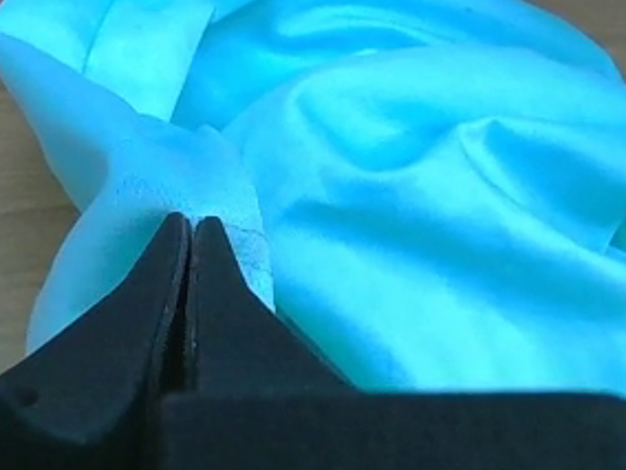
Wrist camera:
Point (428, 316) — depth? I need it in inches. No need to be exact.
About 12 in

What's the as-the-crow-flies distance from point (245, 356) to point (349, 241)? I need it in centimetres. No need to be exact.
About 21 cm

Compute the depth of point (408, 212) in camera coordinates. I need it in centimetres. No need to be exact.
About 29 cm

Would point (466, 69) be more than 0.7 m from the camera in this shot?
Nope

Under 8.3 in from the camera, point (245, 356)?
Yep

